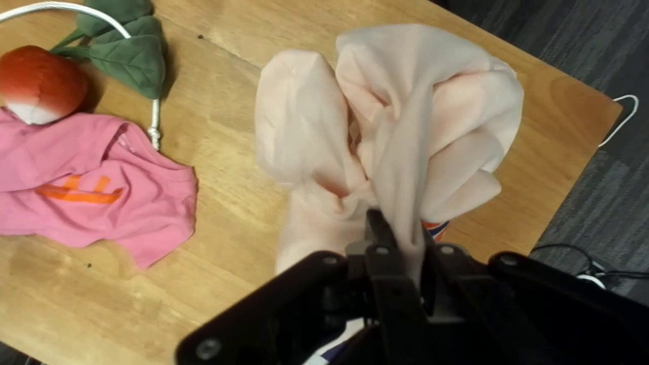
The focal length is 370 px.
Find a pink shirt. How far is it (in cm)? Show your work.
Location: (93, 188)
Edge pixels: (91, 242), (101, 115)
Size in the image = sqrt((101 - 91)^2 + (242 - 115)^2) = 127 px
Real size: about 14.6 cm
Distance from the camera = focal length * real size / size in the image = 370 * 14.6 / 127 = 42.5 cm
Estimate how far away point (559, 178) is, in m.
0.406
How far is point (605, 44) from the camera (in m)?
1.193
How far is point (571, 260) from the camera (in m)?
1.305
